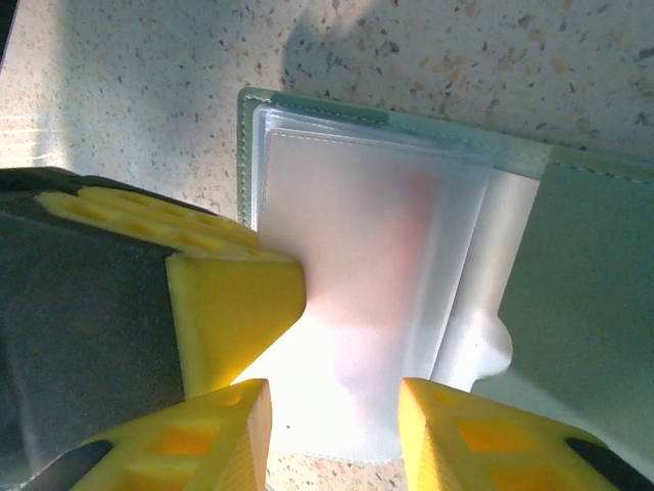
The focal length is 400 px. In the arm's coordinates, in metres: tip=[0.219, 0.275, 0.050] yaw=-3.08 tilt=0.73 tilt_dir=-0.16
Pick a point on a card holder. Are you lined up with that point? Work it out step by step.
Card holder: at (358, 235)
Going straight down, the gripper lands at: (380, 362)
Offset right in the image ~ -0.007 m
Offset up in the image ~ 0.033 m
Image right, in the arm's axes = (cos(yaw), sin(yaw)) = (cos(-3.08), sin(-3.08)) = (-0.998, -0.062)
Image up, in the arm's axes = (-sin(yaw), cos(yaw)) = (0.062, -0.998)
Move = offset right * image right + offset up * image up = -0.007 * (-0.998, -0.062) + 0.033 * (0.062, -0.998) = (0.009, -0.033) m
Goal = tip + move = (0.219, 0.275) + (0.009, -0.033) = (0.228, 0.242) m
Distance to move = sqrt(0.009**2 + (-0.033)**2) = 0.034 m
Lined up (within 0.02 m)? 0.034 >= 0.02, so no
